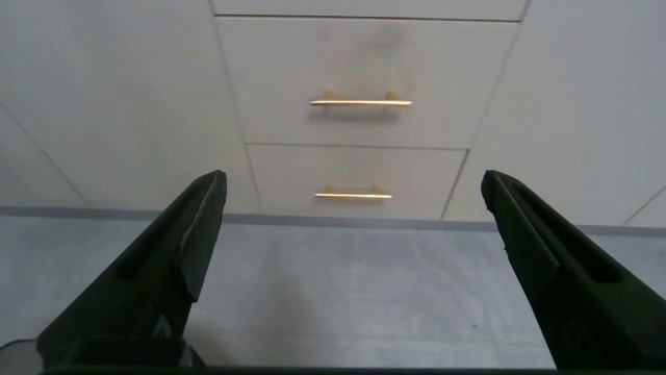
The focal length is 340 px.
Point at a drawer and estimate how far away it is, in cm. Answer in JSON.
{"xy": [414, 173], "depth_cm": 68.5}
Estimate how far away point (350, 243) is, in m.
0.81
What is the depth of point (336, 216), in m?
0.81
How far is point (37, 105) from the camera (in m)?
0.59
